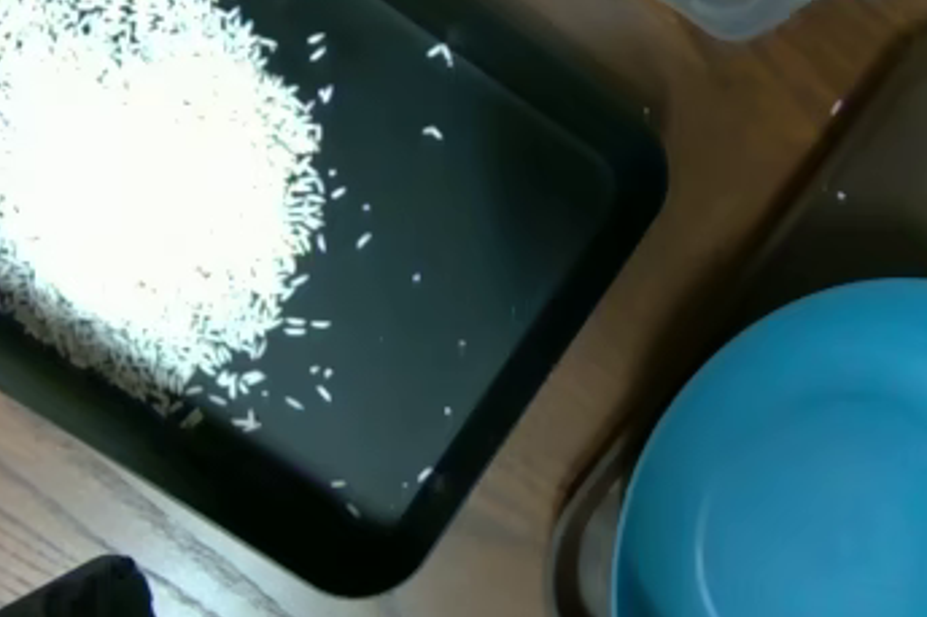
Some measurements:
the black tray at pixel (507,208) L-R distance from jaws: Left 0.018 meters.
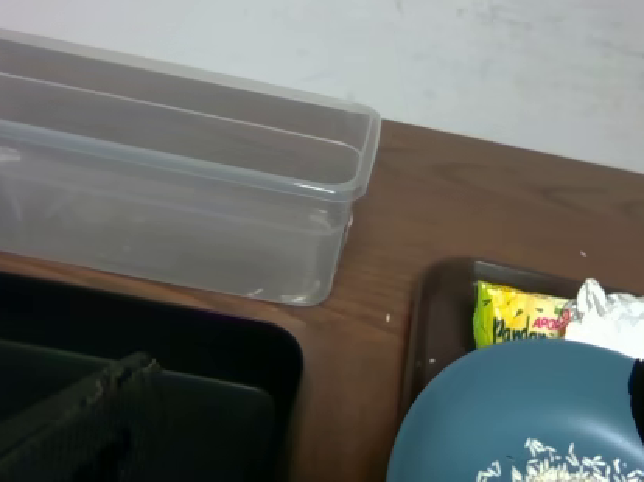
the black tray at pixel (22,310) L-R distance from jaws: Left 0.193 meters.
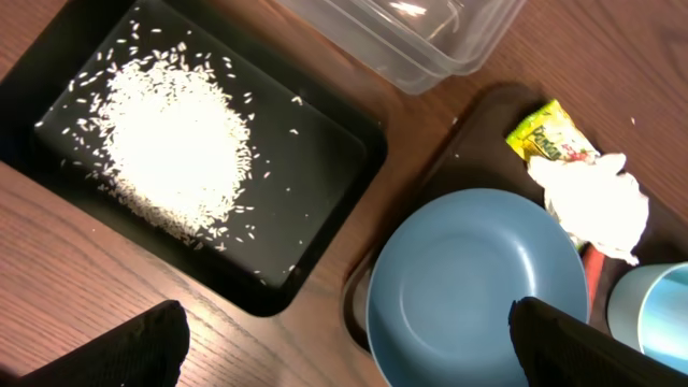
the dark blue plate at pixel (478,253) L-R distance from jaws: Right 0.131 meters.
